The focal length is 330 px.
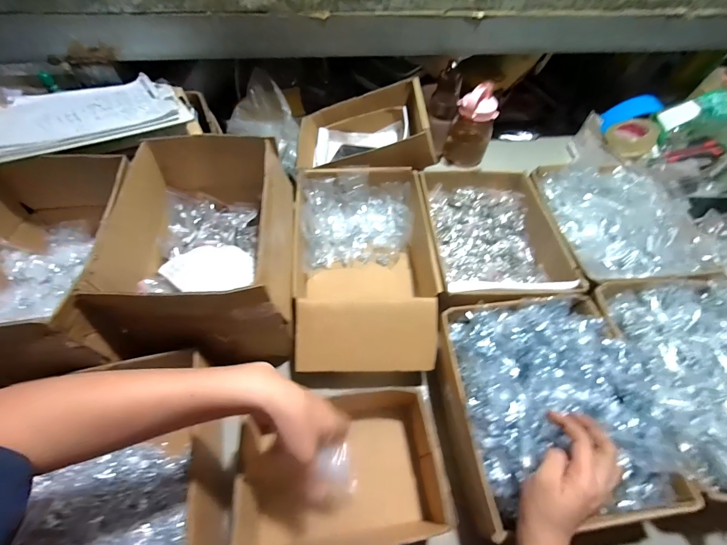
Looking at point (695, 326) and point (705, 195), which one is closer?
point (695, 326)

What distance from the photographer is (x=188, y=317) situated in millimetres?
493

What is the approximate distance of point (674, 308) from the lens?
57.0cm

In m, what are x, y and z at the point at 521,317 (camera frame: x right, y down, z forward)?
(0.244, 0.070, 0.510)

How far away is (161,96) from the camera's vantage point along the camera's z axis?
0.662 meters

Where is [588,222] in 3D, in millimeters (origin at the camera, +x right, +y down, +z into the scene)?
(456, -102, 667)

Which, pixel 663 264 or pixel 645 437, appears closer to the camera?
pixel 645 437

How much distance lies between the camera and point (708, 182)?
0.895 meters

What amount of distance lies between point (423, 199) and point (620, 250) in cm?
39.9

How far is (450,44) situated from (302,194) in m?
0.482

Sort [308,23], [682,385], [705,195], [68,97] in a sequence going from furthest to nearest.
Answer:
[705,195] > [308,23] > [68,97] > [682,385]

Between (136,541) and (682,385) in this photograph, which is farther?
(682,385)

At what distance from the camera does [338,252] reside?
71.0 centimetres

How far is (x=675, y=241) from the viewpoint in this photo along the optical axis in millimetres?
655

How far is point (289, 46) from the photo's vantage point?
789mm

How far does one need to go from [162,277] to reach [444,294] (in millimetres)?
486

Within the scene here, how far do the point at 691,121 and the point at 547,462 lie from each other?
3.119 feet

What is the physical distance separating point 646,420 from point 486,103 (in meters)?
0.715

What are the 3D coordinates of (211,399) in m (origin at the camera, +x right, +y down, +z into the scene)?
(-0.142, 0.118, 0.307)

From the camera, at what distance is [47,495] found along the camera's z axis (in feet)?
1.401

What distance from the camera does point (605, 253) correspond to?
0.641 m

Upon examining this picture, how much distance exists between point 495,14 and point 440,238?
479mm

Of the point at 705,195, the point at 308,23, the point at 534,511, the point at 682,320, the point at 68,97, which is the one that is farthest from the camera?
the point at 705,195
